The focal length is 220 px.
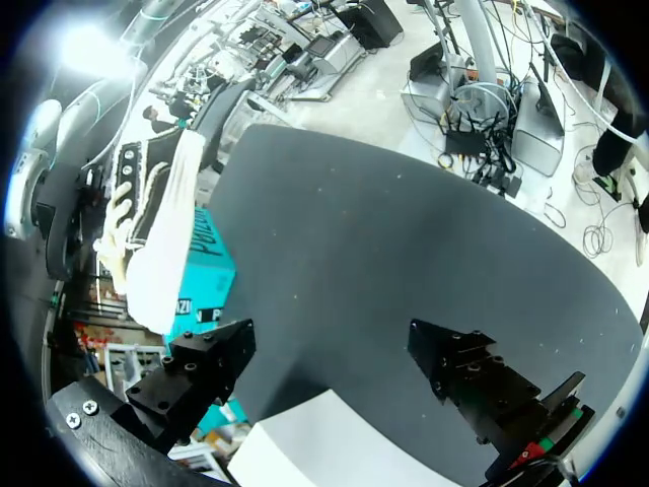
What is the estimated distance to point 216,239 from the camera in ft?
1.832

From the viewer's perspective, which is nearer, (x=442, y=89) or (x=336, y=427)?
(x=336, y=427)

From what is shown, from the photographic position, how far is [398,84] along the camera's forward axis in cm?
114.5

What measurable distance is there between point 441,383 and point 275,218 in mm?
417

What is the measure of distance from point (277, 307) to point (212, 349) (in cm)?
33.5

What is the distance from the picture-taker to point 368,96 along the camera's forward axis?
1.280 meters

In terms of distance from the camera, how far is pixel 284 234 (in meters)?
0.404

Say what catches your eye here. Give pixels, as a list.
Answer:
- lifted shoe [163, 232]

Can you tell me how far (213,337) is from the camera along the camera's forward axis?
7.1 centimetres

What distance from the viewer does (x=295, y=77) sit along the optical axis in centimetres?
181.7

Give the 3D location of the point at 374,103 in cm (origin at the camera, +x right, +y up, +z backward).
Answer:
(30.8, 103.3, -123.5)

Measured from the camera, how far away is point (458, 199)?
22.7 cm

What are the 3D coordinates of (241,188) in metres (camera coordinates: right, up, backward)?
(-0.257, 0.179, -0.563)

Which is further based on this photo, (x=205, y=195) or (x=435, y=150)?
(x=205, y=195)

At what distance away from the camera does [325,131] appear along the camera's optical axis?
1.474 meters

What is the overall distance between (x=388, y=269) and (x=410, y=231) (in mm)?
56

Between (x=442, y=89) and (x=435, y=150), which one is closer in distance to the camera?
(x=442, y=89)

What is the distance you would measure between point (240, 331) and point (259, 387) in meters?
0.424
